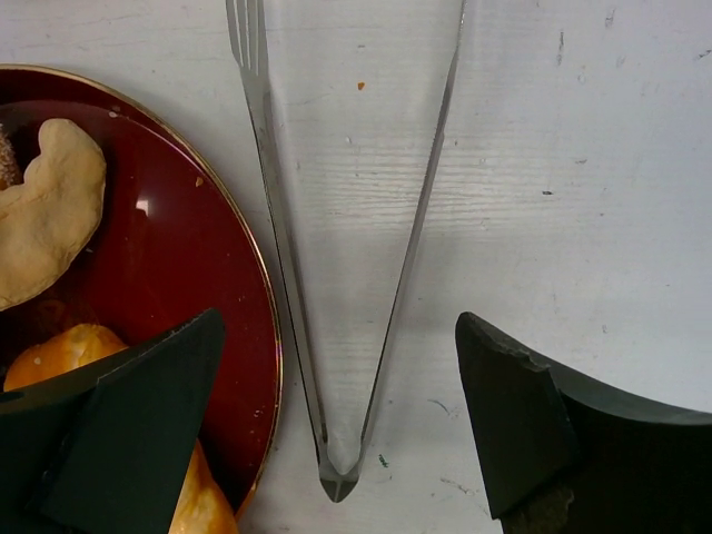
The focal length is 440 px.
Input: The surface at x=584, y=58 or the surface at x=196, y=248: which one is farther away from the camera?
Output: The surface at x=196, y=248.
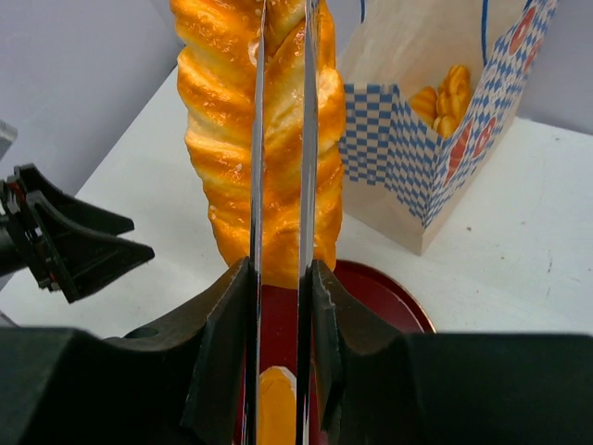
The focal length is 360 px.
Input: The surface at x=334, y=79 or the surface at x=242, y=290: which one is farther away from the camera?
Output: The surface at x=334, y=79.
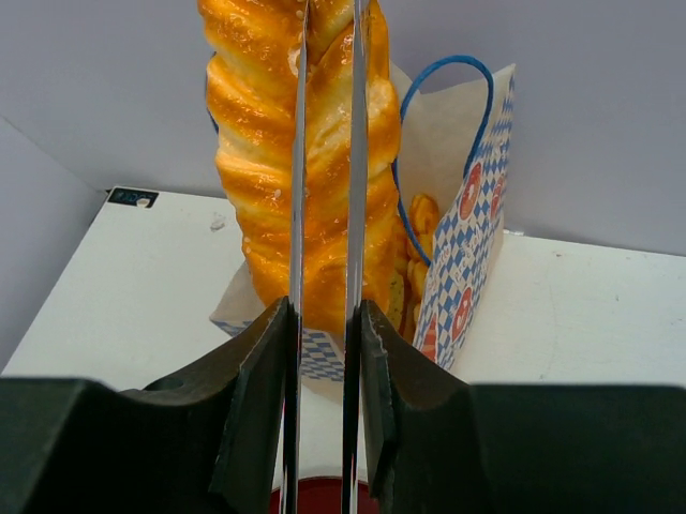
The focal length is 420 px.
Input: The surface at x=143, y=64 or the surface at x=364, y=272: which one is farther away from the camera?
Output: The surface at x=143, y=64.
